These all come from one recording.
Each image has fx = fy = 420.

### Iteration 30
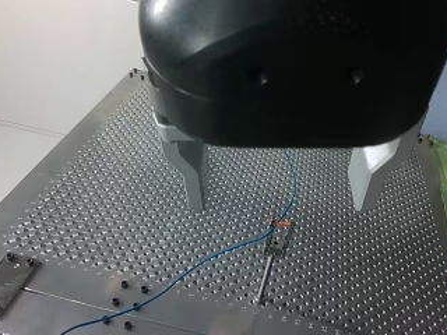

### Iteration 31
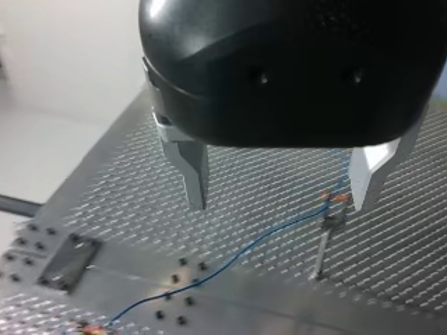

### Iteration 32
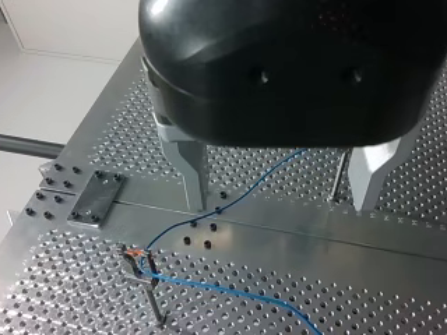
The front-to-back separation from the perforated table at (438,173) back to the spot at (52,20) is 51 in.
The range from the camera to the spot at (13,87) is 77 in.
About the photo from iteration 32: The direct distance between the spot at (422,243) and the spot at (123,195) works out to 18 in.
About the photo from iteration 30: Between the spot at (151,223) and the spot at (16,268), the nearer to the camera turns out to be the spot at (16,268).
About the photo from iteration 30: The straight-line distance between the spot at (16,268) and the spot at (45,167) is 10 in.
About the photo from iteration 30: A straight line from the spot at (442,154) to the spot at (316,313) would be 25 in long.
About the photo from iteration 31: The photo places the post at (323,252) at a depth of 23 in.
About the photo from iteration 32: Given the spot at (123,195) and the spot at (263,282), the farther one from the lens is the spot at (123,195).
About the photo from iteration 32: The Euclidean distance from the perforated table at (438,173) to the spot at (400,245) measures 6 in.
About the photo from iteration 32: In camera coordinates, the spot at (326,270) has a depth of 22 in.
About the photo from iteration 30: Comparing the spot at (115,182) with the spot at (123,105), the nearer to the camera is the spot at (115,182).
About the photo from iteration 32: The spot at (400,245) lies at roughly 23 in from the camera.
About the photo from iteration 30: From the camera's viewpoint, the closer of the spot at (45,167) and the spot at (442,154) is the spot at (45,167).
